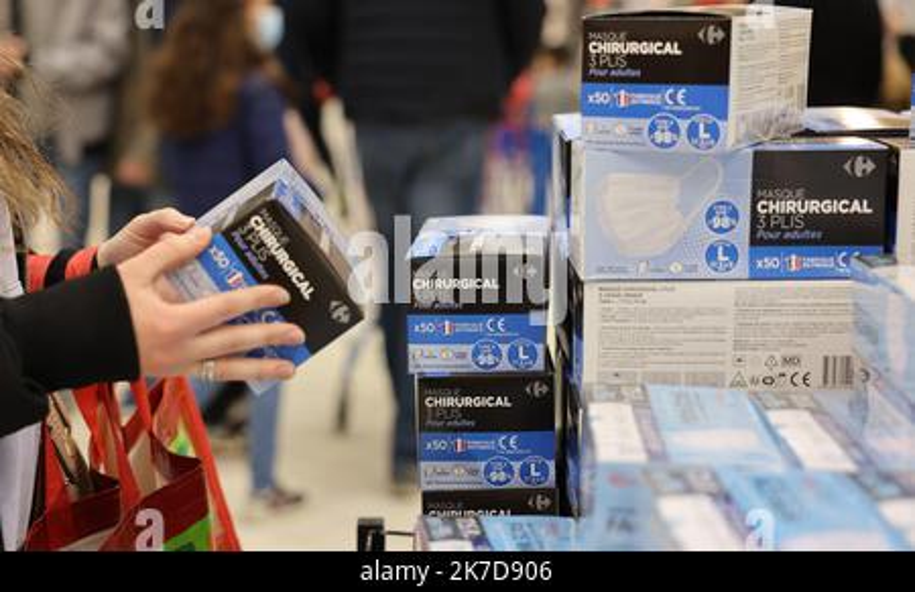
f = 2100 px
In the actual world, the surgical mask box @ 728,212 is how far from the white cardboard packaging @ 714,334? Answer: 7.7 centimetres
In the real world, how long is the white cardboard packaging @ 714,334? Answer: 17.5 centimetres
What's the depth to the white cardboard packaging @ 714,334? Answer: 131.5 centimetres
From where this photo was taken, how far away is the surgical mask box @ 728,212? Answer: 131.1 centimetres
